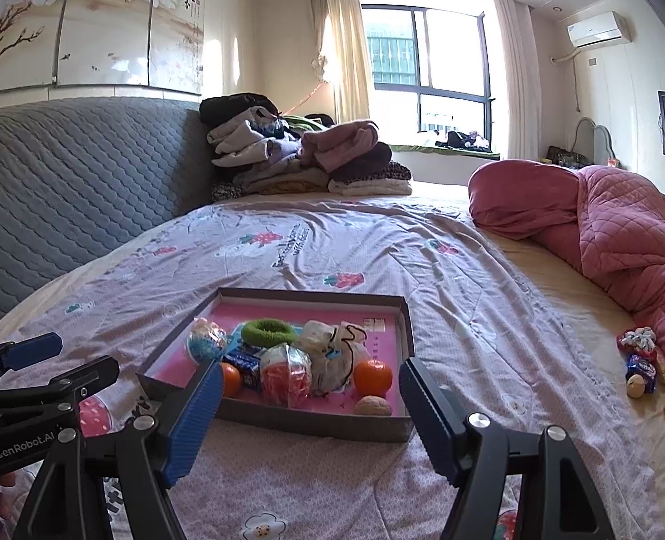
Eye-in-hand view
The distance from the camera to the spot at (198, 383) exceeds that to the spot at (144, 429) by 1.1 inches.
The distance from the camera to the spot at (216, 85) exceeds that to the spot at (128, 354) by 57.7 inches.
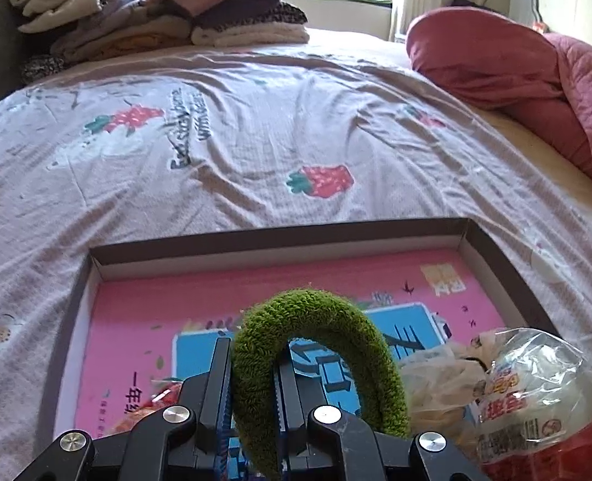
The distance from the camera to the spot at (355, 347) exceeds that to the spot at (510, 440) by 1.7 inches.
